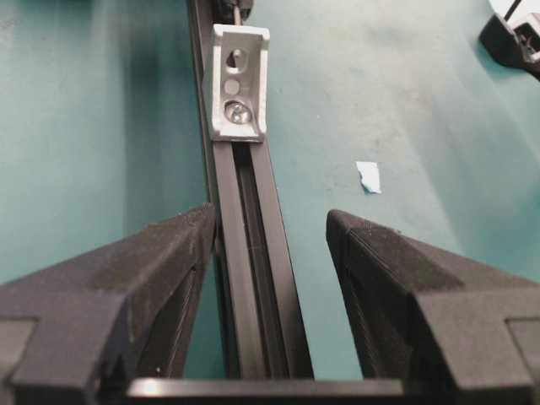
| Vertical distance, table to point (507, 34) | 0.015m |
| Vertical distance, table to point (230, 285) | 0.037m |
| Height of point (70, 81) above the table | 0.000m |
